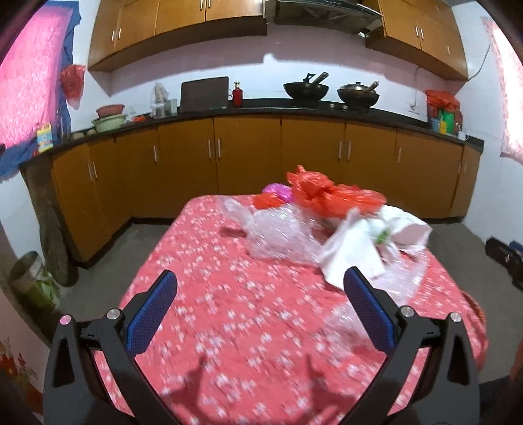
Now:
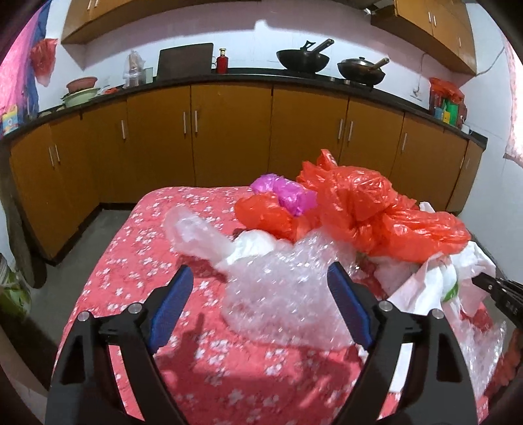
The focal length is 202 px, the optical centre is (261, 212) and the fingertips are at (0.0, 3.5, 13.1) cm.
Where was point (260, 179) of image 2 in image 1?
[268, 186]
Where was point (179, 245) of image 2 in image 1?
[226, 213]
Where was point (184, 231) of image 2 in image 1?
[228, 207]
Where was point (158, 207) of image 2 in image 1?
[203, 206]
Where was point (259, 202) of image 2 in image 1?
[266, 196]
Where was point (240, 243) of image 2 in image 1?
[255, 215]
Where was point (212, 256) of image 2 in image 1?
[241, 220]
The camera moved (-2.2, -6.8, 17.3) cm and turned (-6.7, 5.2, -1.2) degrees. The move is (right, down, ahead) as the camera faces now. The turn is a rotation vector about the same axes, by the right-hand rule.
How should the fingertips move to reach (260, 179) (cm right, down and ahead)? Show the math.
Same point in image 1: (268, 186)
Lens distortion: small
With the camera's turn undone = (268, 186) rotated by (6.7, -5.2, 1.2) degrees = (250, 161)
Disparity in y = 161 - 179 = -18 px
Pixels from centre = 161 - 212 = -51 px
Depth = (focal length × move down - pixels from centre × move ahead) / disparity = (202 × (-6.8) - (-51) × 17.3) / (-18) = (-1373.6 - (-882.3)) / (-18) = -491.3 / (-18) = 27.3 cm
Right of the camera = (x - centre x) × depth / focal length = (260 - 261) × 27.3 / 202 = -0.1 cm
Down from the camera = (y - centre y) × depth / focal length = (179 - 212) × 27.3 / 202 = -4.5 cm
From the fingertips = (right, down, depth) - fingertips = (-0.1, -4.5, 27.3) - (0.0, 3.5, 13.1) = (-0.1, -8.0, 14.2) cm
If I closed now, would that point be between the fingertips? no
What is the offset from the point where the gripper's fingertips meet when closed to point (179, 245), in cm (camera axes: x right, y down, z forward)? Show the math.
Same point in image 1: (226, 213)
Lens distortion: small
With the camera's turn undone = (226, 213) rotated by (6.7, -5.2, 1.2) degrees = (207, 188)
Disparity in y = 188 - 245 = -57 px
Pixels from centre = 188 - 212 = -24 px
Depth = (focal length × move down - pixels from centre × move ahead) / disparity = (202 × (-6.8) - (-24) × 17.3) / (-57) = (-1373.6 - (-415.2)) / (-57) = -958.4 / (-57) = 16.8 cm
Right of the camera ≈ -7.3 cm
Down from the camera ≈ 2.9 cm
From the fingertips = (right, down, depth) - fingertips = (-7.3, 2.9, 16.8) - (0.0, 3.5, 13.1) = (-7.3, -0.6, 3.7) cm
If I closed now, would that point be between the fingertips? no
